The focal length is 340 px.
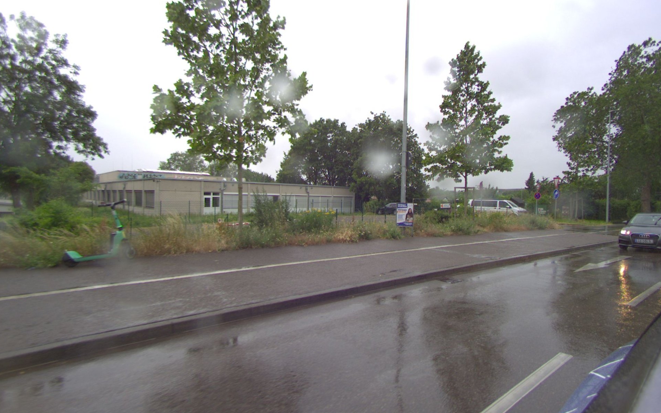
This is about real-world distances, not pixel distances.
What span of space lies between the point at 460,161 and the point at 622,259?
7584mm

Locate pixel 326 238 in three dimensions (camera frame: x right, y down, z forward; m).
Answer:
(-0.13, 0.94, 10.56)

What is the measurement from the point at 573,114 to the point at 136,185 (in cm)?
5435

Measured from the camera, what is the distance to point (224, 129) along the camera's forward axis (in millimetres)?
8984

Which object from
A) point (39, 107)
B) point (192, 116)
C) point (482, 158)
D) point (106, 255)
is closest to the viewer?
point (106, 255)

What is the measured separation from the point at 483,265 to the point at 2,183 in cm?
3264

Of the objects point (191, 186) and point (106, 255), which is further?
point (191, 186)

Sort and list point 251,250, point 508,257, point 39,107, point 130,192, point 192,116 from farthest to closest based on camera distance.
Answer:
point 130,192 → point 39,107 → point 508,257 → point 251,250 → point 192,116

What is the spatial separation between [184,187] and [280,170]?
37123 millimetres

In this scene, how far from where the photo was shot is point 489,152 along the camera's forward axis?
59.8 feet

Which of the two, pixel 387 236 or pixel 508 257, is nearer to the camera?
pixel 508 257

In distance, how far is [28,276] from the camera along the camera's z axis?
220 inches

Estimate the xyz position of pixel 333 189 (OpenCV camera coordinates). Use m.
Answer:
(0.53, -2.45, 52.88)

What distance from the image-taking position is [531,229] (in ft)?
59.3

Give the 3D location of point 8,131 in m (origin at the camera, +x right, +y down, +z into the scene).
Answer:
(-21.99, -4.93, 23.08)

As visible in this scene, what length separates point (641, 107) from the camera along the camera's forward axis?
35119 millimetres

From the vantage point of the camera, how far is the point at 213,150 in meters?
9.94

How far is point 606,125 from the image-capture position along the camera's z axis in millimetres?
38645

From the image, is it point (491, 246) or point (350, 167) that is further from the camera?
point (350, 167)

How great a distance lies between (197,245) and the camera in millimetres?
8338

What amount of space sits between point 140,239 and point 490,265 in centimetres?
834

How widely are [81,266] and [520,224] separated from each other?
19.1m

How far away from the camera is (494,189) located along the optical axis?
5804 cm
